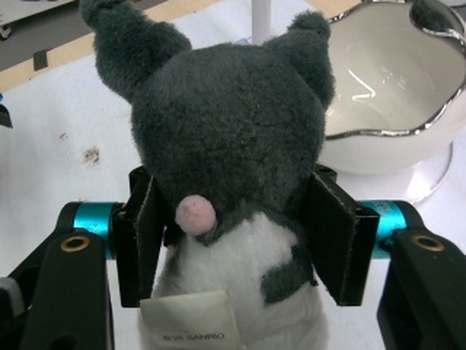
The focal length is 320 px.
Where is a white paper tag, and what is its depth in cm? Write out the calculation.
Location: (188, 320)
Edges: (147, 329), (235, 319)
Size in the image = √((235 − 147)² + (329 − 319)²) = 89 px
Actual size ≈ 2.2 cm
Distance = focal length × actual size / size in the image = 320 × 2.2 / 89 = 7.9 cm
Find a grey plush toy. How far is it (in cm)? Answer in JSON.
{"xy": [229, 101], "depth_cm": 8.2}
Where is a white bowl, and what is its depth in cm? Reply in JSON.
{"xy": [405, 56], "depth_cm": 24.5}
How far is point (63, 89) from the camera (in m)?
0.405
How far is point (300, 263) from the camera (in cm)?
8.7
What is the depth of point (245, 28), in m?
0.406
